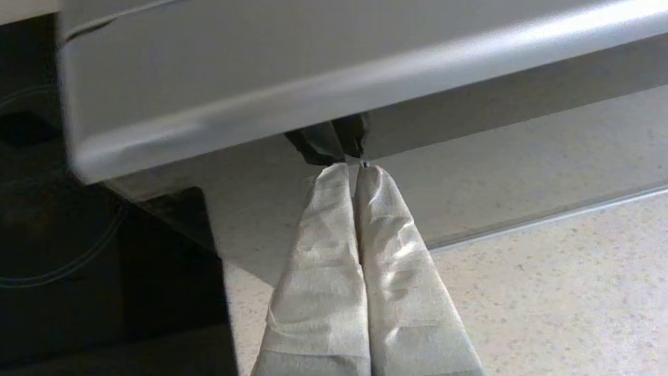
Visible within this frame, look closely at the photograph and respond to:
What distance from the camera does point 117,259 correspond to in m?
0.36

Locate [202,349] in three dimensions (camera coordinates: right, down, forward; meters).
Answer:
(-0.101, 0.124, 0.334)

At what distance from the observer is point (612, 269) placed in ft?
1.11

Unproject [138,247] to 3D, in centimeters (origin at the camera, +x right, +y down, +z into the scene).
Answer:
(-16.4, 5.0, 36.4)

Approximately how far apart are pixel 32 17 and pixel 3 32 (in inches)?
1.32

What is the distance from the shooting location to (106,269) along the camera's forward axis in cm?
35.9

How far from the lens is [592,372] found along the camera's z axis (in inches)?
12.46

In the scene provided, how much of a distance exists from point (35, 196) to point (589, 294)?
46.4 cm

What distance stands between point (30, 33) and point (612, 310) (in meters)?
0.58

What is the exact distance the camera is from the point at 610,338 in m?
0.32

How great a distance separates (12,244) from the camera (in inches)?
14.66

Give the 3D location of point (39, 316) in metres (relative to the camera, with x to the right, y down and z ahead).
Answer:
(-0.245, 0.106, 0.350)

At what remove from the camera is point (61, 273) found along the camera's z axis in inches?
14.20

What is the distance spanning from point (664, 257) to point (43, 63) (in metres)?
0.57

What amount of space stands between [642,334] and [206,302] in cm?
32.0

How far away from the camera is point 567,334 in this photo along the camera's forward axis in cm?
32.5

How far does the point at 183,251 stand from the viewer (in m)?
0.36

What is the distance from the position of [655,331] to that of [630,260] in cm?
5.1
